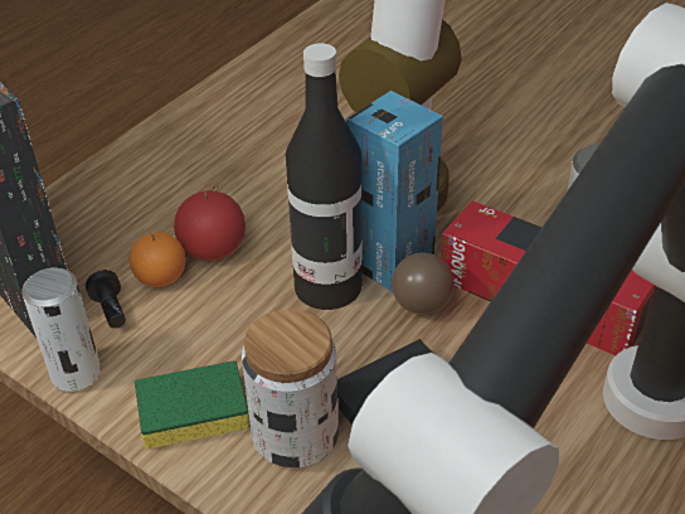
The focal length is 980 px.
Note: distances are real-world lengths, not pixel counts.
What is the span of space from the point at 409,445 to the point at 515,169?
2.683 feet

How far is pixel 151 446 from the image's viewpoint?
0.94m

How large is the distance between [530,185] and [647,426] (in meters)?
0.39

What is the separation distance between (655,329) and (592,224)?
366 mm

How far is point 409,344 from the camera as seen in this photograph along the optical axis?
1.01m

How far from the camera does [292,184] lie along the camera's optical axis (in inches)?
38.74

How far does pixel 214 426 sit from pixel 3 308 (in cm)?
31.7

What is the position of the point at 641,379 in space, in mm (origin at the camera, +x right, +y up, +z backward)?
(279, -115, -941)

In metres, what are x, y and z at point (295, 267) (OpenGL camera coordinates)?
(-0.051, -0.012, -1.069)

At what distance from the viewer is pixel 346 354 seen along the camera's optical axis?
40.75 inches

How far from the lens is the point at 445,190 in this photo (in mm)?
1192

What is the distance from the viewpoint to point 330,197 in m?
0.98

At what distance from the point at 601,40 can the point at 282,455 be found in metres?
0.88

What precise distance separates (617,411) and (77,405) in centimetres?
53.4

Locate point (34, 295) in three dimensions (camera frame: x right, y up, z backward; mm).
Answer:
(-292, -36, -916)

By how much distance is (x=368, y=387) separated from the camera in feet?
3.19

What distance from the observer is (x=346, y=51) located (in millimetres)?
1479

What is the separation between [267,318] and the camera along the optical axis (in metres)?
0.88
